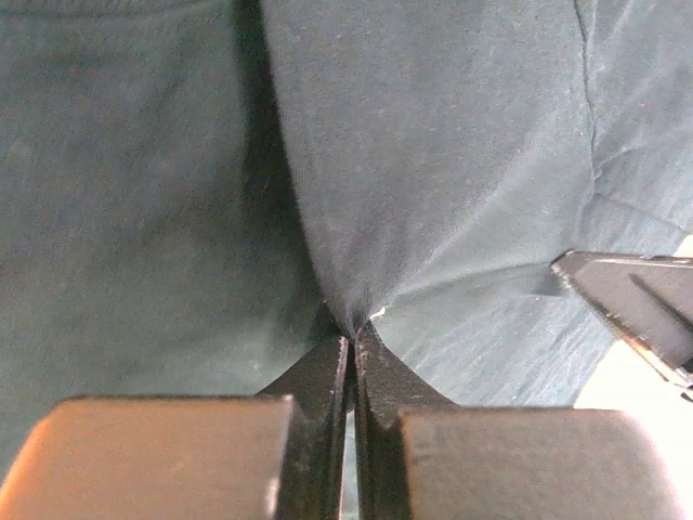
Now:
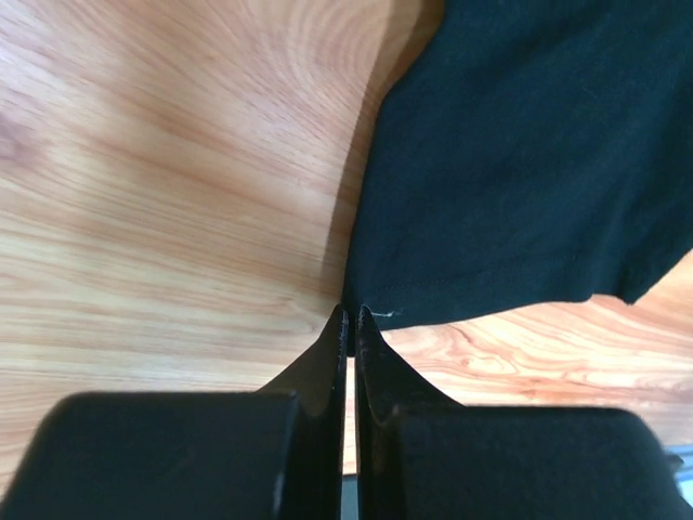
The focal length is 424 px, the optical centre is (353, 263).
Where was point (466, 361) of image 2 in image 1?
out of view
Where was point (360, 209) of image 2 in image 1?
moved
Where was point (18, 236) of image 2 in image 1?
out of view
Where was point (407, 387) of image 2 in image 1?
on the gripper
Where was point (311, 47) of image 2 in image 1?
out of view
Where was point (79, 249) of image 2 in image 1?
out of view
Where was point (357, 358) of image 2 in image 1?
on the gripper
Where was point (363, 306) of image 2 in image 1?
moved
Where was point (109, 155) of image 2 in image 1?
out of view
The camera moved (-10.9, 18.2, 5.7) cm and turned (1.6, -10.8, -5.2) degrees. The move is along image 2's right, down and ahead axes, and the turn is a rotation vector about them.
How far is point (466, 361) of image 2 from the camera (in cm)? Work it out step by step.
In image 1: out of view, so can't triangulate
Estimated depth ≈ 19.9 cm
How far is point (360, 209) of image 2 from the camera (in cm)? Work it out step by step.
In image 1: it moved, so can't triangulate
Estimated depth ≈ 13.3 cm
